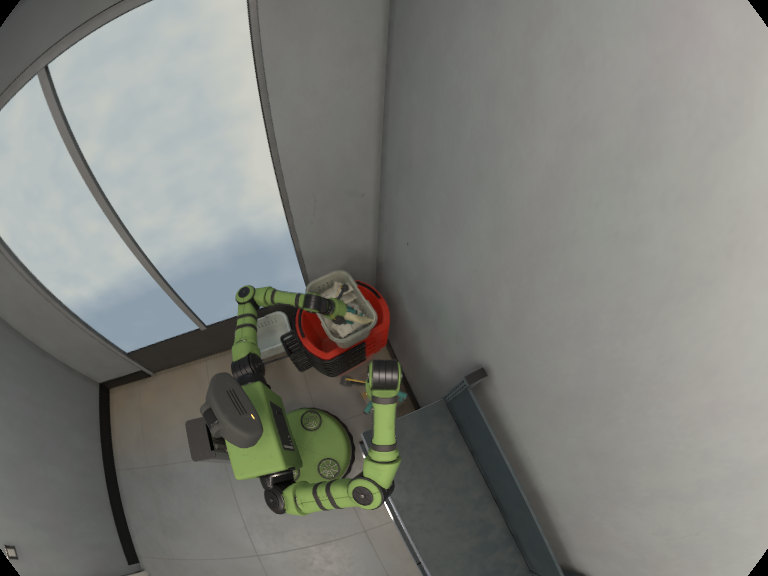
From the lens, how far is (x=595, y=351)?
409 millimetres

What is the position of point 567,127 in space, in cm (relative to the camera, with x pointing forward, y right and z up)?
(33.0, 29.6, 25.9)

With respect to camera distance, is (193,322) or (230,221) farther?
(193,322)

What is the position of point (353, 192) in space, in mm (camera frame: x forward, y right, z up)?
(1197, -136, 427)

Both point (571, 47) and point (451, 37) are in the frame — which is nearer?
point (571, 47)

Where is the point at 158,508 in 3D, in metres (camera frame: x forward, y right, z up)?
(1.166, -1.755, -1.716)

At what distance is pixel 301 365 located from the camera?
60.33 inches

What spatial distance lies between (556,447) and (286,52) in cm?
137.2

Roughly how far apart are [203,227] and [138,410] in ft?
6.235

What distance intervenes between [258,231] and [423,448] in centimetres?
126.0

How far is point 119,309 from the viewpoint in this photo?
1.198 meters

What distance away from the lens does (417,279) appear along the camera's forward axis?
1154mm

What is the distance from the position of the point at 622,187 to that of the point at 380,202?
43.30 inches

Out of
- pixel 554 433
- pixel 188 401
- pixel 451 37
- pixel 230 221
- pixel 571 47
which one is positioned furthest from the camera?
pixel 188 401

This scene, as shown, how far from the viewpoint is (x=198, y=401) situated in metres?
1.747

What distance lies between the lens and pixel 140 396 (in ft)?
5.472

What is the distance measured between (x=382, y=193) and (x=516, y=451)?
1.170 meters

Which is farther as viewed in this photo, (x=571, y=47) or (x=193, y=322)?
(x=193, y=322)

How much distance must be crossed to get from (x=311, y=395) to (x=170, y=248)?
4.459 ft

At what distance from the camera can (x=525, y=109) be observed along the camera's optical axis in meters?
0.391

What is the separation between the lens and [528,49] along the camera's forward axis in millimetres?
313

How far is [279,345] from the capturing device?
1.658m

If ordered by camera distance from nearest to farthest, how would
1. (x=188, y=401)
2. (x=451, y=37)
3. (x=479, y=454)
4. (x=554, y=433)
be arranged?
(x=451, y=37) → (x=554, y=433) → (x=479, y=454) → (x=188, y=401)
